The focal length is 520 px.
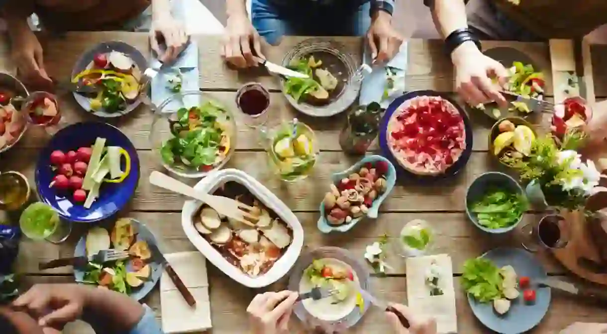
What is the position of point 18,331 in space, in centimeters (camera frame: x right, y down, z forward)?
(-50, 29, 92)

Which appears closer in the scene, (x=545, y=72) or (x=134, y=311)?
(x=134, y=311)

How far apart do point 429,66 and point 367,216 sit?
421mm

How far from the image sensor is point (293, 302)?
111cm

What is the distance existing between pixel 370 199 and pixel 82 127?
0.69m

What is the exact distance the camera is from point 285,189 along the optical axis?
124 centimetres

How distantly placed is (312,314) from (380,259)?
0.20 meters

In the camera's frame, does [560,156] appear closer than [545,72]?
Yes

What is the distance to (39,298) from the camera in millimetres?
1079

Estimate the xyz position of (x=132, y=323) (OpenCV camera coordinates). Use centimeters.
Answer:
(-37, 34, 113)

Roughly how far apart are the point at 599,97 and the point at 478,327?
667 millimetres

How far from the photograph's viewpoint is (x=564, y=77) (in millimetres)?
1328

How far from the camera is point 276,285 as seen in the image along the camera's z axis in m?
1.19

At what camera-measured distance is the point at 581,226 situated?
1178mm

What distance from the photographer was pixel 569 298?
4.02 ft

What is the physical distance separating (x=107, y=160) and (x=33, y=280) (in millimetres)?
306

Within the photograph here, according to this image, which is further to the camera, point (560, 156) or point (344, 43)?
point (344, 43)

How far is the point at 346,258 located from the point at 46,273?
67cm

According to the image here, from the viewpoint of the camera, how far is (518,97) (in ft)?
4.25

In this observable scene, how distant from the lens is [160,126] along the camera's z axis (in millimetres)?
1232

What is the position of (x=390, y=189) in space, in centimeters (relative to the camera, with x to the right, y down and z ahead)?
(20, 5, 121)
